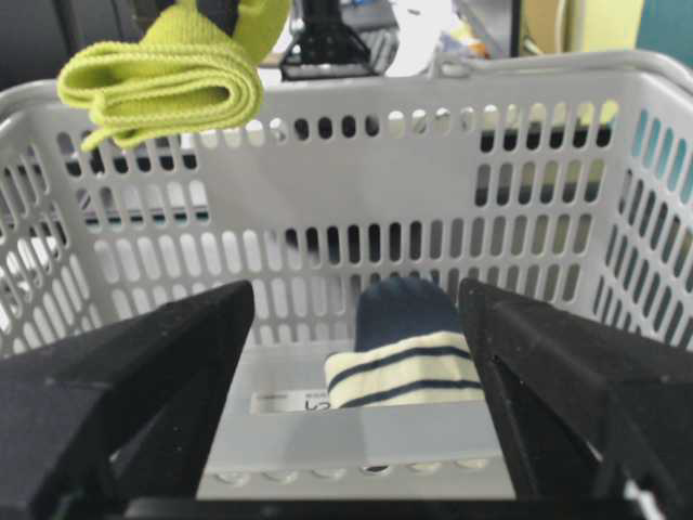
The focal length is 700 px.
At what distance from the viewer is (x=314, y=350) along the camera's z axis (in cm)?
48.9

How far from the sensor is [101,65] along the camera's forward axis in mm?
295

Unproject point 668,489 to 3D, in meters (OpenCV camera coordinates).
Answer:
(0.036, 0.024, 0.077)

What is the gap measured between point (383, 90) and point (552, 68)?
0.317ft

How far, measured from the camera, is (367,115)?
0.399 m

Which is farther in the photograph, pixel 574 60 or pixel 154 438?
pixel 574 60

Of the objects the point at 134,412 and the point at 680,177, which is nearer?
the point at 134,412

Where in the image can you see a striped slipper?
(406, 363)

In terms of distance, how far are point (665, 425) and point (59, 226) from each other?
0.387 meters

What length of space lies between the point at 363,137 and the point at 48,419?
338mm

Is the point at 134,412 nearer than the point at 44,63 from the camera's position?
Yes

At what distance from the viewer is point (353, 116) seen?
0.398m

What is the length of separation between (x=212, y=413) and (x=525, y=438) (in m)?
0.056

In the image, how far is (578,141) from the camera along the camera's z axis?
41.4 cm

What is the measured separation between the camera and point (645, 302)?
0.402m

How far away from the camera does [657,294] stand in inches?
15.33

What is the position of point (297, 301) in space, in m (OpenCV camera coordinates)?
(-0.030, 0.021, 0.464)

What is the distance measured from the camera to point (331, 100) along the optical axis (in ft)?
1.292
